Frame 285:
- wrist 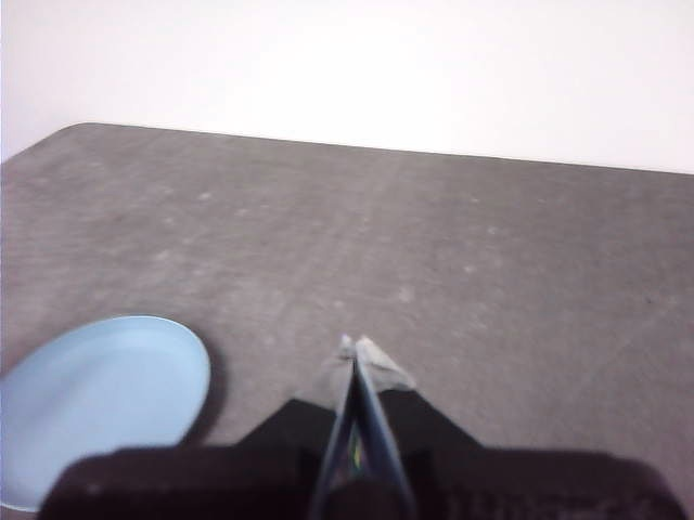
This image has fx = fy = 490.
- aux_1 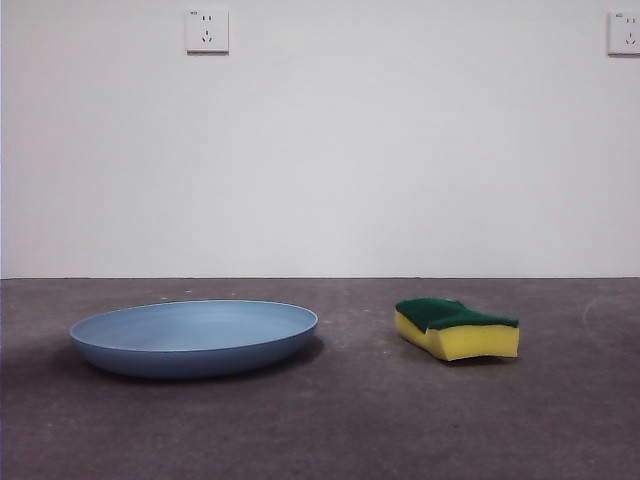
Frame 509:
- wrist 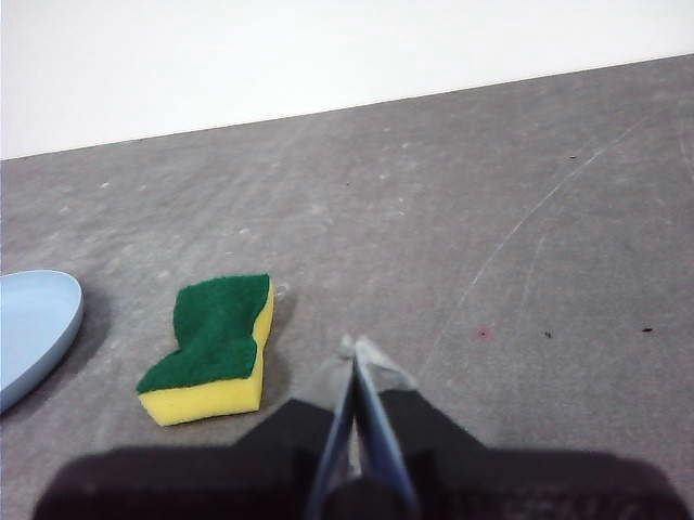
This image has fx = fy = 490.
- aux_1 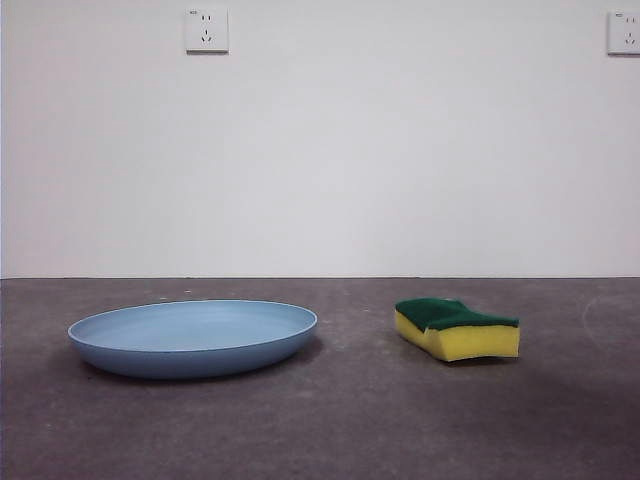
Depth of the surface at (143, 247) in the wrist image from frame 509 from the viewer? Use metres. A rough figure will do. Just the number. 0.49
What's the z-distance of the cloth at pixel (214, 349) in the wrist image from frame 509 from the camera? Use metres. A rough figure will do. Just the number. 0.29
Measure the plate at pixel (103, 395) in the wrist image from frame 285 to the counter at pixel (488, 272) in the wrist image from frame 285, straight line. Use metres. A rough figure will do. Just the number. 0.42
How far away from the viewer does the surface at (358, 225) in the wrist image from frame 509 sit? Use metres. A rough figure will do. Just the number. 0.44
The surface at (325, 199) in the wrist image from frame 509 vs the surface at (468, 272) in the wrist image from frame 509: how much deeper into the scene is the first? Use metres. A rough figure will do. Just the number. 0.15
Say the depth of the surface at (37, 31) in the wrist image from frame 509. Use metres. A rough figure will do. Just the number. 0.78
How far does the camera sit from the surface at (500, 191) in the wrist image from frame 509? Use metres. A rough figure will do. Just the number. 0.44
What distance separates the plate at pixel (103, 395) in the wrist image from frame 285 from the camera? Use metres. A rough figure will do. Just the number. 0.46
